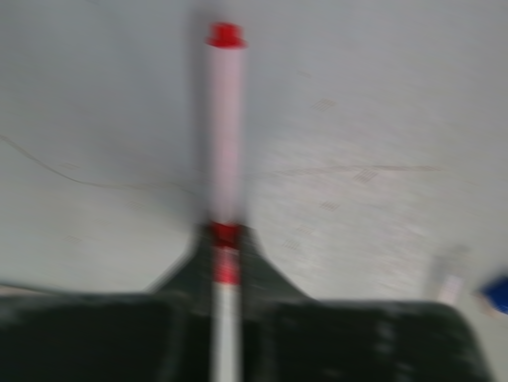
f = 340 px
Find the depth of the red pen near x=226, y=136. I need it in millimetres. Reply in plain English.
The estimated depth of the red pen near x=226, y=136 from the camera is 114 millimeters.

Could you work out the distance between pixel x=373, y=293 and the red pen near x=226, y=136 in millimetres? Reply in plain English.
The distance from pixel x=373, y=293 to the red pen near x=226, y=136 is 131 millimeters.

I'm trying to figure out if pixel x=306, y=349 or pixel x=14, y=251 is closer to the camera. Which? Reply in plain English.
Looking at pixel x=306, y=349 and pixel x=14, y=251, the camera sits closer to pixel x=306, y=349.

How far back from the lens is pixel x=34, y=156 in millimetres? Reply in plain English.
The estimated depth of pixel x=34, y=156 from the camera is 119 millimeters.

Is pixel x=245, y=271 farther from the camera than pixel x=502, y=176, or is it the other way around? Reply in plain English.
Checking pixel x=245, y=271 against pixel x=502, y=176, the farther from the camera turns out to be pixel x=502, y=176.

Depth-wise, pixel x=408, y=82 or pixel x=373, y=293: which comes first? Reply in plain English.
Of pixel x=408, y=82 and pixel x=373, y=293, the shallower in depth is pixel x=408, y=82.

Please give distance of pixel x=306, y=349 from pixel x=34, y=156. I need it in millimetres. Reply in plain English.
The real-world distance between pixel x=306, y=349 and pixel x=34, y=156 is approximately 125 millimeters.

